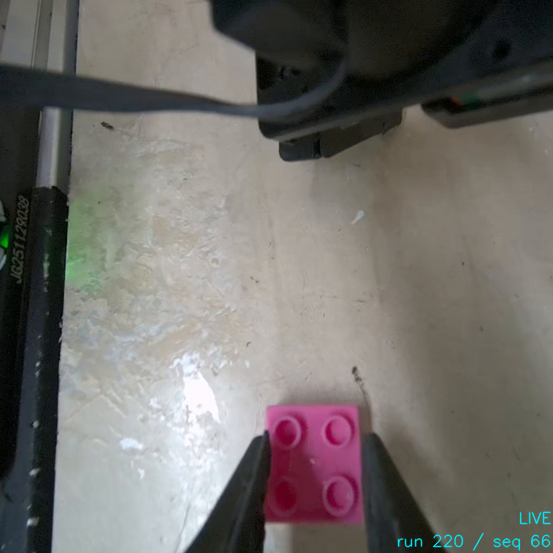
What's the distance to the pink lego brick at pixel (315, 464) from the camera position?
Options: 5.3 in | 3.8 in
3.8 in
